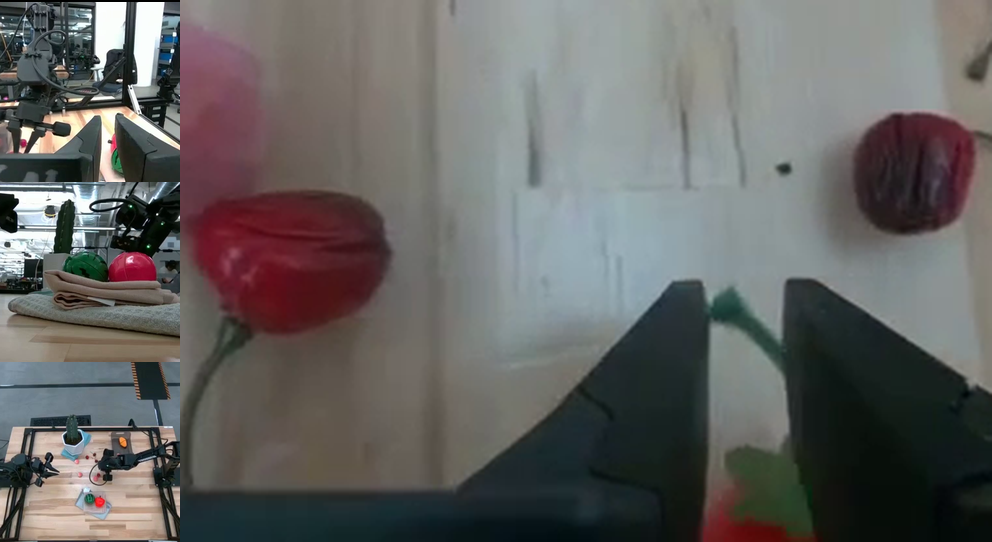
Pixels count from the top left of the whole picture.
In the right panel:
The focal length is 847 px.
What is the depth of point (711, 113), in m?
0.152
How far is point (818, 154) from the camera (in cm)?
15.7
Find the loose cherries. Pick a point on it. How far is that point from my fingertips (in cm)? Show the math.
Where the fingertips would meet: pixel (747, 312), depth ≈ 10.9 cm
Loose cherries: pixel (914, 173), depth ≈ 14.3 cm
Ahead = object depth − fingertip depth = 14.3 − 10.9 = 3.4 cm
Right of the fingertips ≈ 3.2 cm
Down from the fingertips ≈ -1.8 cm
Distance = √(ahead² + right² + down²) = √(3.4² + 3.2² + (-1.8)²) = 5.0 cm
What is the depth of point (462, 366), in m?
0.130
